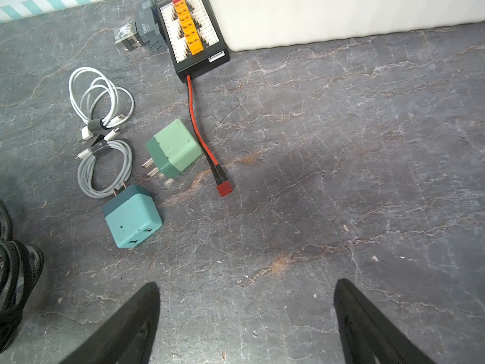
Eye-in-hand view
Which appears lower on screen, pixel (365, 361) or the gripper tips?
pixel (365, 361)
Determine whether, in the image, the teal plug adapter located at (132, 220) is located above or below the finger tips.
above
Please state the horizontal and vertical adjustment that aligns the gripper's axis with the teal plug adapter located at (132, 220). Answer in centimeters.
10.7 centimeters to the left / 3.2 centimeters down
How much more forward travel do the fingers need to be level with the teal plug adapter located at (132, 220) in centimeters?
approximately 9.7 centimeters
